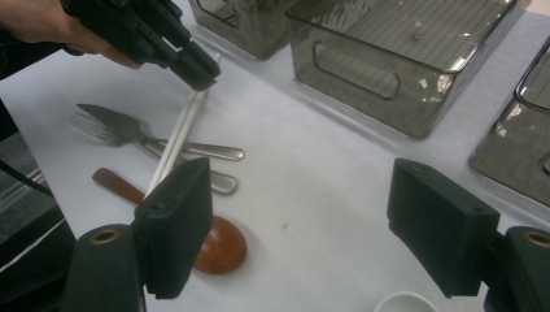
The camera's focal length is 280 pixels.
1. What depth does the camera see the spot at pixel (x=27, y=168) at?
about 121.2 centimeters
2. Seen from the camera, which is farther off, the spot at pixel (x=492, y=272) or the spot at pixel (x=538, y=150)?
the spot at pixel (x=538, y=150)
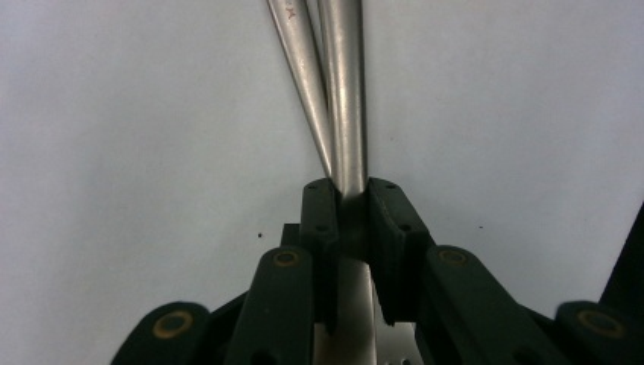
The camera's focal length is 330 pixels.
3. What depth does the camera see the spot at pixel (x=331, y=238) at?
about 7.1 centimeters
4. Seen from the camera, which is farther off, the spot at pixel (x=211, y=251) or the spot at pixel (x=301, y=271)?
the spot at pixel (x=211, y=251)
